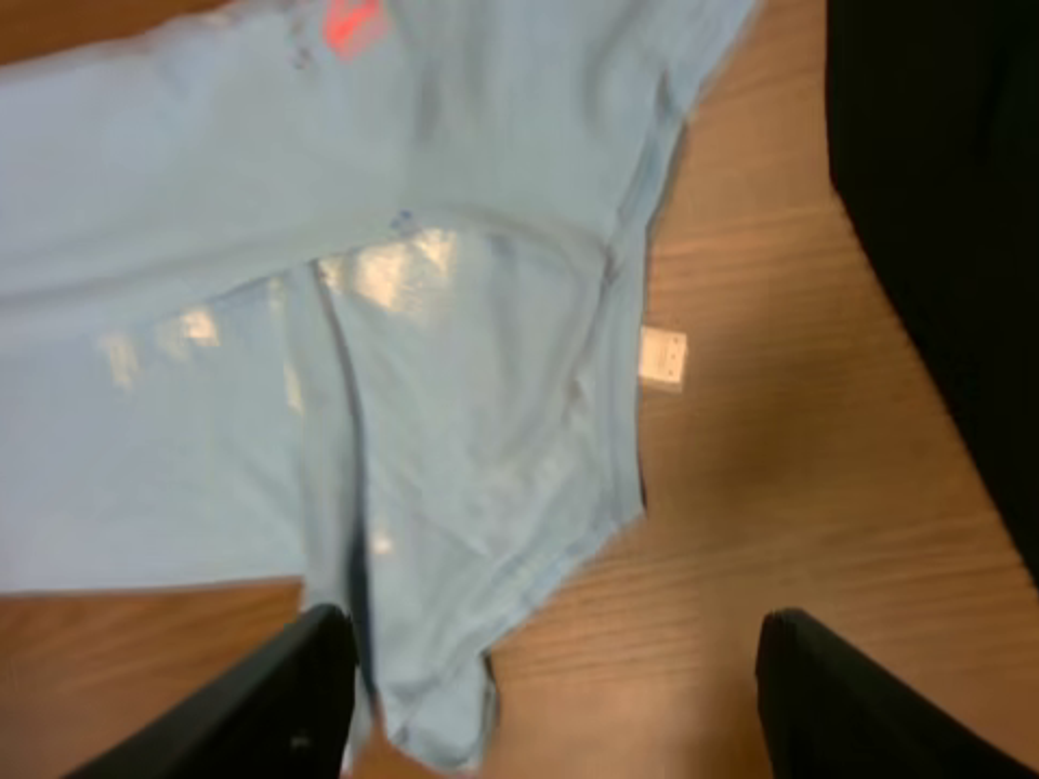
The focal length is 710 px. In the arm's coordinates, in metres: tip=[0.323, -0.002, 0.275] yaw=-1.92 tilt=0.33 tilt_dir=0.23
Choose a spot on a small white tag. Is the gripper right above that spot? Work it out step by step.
Small white tag: pixel (663, 345)
Going straight down, the gripper lands at: (657, 373)
Offset right in the picture ~ 0.003 m
Offset up in the picture ~ 0.015 m
Picture right, in the arm's axes = (cos(yaw), sin(yaw)) = (cos(-1.92), sin(-1.92)) = (-0.342, -0.940)
Picture up, in the arm's axes = (-sin(yaw), cos(yaw)) = (0.940, -0.342)
Move = offset right * picture right + offset up * picture up = 0.003 * (-0.342, -0.940) + 0.015 * (0.940, -0.342) = (0.013, -0.008) m
New position = tip + move = (0.323, -0.002) + (0.013, -0.008) = (0.336, -0.010) m
Length of the move = sqrt(0.013**2 + (-0.008)**2) = 0.015 m
Lined up (within 0.02 m)? 0.015 < 0.02, so yes
